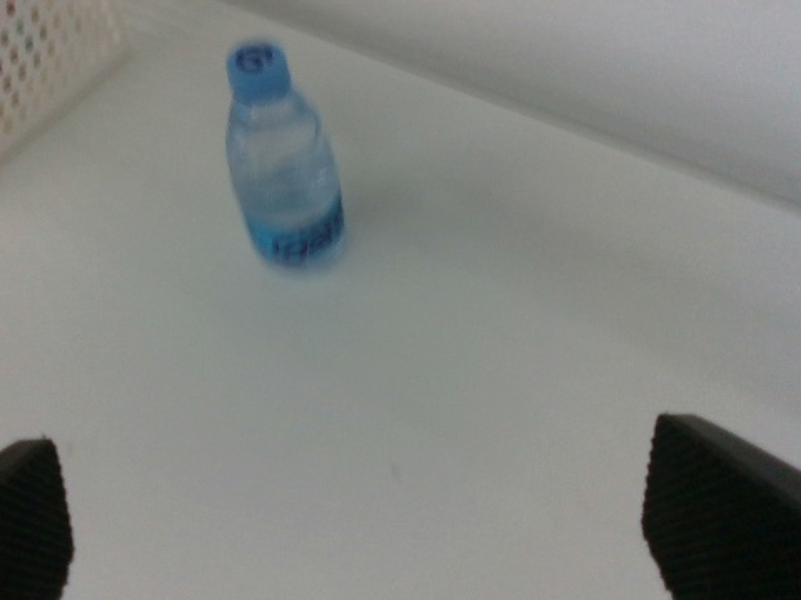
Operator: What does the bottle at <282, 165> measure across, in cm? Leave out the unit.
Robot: 5.8
